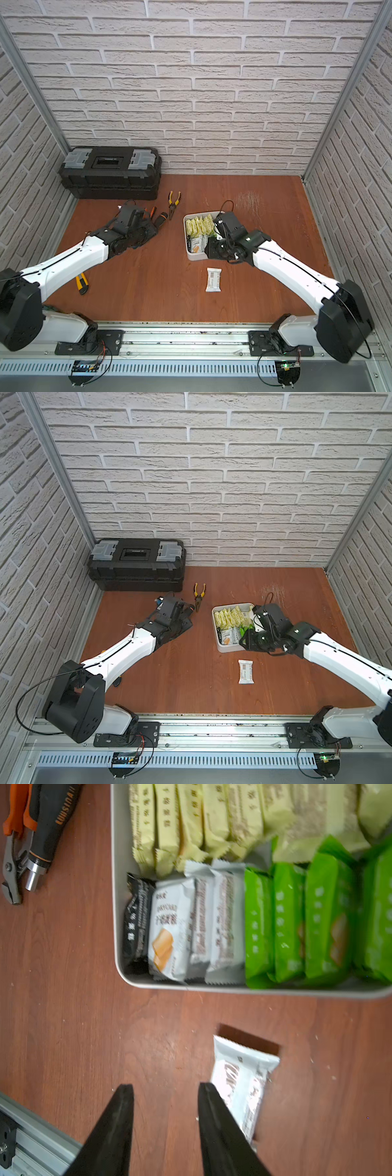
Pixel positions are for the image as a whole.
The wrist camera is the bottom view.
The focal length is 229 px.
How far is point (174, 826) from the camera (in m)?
0.180
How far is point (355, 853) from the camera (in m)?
0.143
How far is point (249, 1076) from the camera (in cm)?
18.9
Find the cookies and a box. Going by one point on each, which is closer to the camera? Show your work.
Cookies: at (258, 915), depth ≈ 15.3 cm
Box: at (115, 873), depth ≈ 19.2 cm
Depths: 15.3 < 19.2
Closer to the camera: cookies
